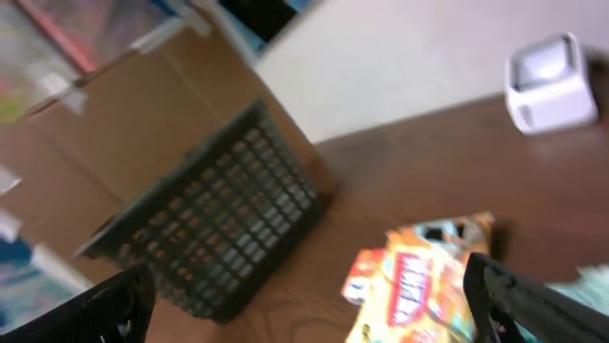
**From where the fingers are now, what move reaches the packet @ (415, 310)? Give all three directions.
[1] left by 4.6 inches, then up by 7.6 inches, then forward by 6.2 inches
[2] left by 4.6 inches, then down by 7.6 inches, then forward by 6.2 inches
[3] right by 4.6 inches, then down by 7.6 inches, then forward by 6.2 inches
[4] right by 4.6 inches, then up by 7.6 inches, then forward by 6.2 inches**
[3]

